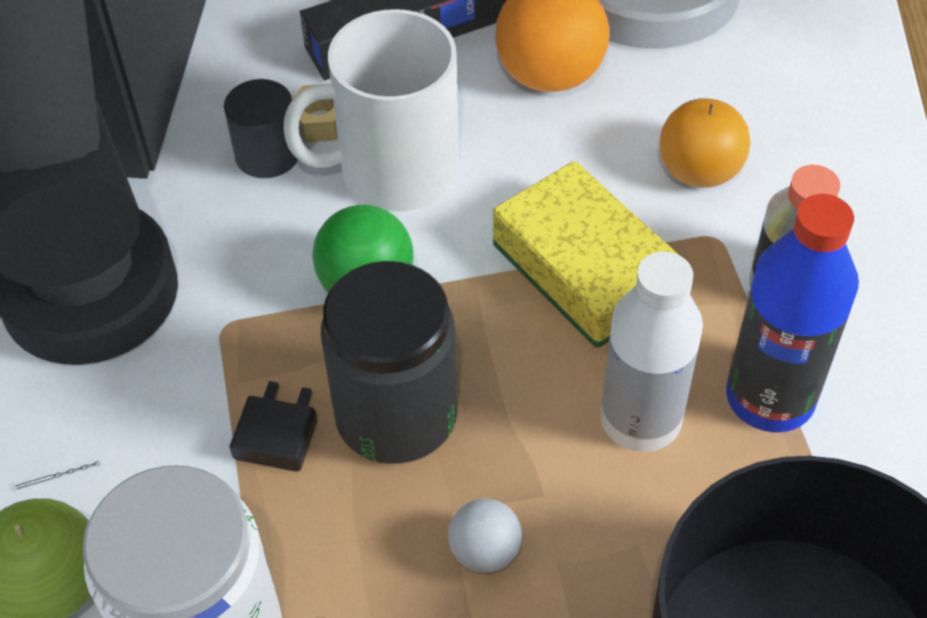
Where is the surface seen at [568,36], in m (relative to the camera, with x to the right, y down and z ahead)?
(0.074, -0.193, 0.995)

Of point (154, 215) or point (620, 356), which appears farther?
point (154, 215)

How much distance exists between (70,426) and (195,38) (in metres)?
0.354

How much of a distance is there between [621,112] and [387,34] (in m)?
0.192

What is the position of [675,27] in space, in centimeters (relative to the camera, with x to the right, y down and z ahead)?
(16.0, -21.2, 105.8)

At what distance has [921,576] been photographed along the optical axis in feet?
2.556

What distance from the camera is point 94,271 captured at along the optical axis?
0.859 m

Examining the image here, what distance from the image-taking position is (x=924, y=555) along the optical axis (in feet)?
2.516

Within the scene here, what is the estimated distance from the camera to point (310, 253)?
967mm

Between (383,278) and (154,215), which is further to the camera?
(154,215)

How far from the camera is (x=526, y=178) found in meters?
1.004

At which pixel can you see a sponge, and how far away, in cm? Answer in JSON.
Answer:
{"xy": [575, 246], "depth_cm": 91.8}

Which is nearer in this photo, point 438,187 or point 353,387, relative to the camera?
point 353,387

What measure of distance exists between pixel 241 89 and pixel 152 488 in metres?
0.361

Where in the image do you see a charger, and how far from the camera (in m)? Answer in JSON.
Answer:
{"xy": [274, 430], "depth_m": 0.863}

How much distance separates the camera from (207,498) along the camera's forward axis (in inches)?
28.20

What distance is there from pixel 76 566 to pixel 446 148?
0.373 m

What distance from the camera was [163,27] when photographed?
101.0cm

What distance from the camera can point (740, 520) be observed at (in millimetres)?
801
